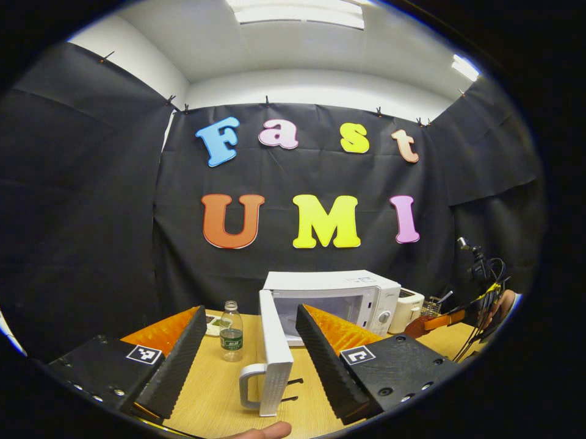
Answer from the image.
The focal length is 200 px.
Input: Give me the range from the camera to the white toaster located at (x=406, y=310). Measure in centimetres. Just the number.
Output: 48.0
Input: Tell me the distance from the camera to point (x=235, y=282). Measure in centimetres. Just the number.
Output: 80.3
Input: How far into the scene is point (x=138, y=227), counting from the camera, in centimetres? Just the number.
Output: 64.6
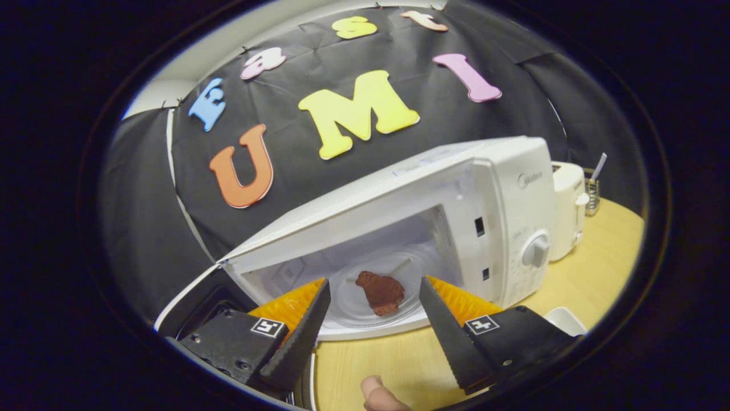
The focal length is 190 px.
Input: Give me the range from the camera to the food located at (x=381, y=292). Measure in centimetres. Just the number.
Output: 29.7
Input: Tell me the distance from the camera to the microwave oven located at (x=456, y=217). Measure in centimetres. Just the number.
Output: 16.4
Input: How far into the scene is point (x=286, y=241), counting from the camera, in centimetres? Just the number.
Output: 17.0
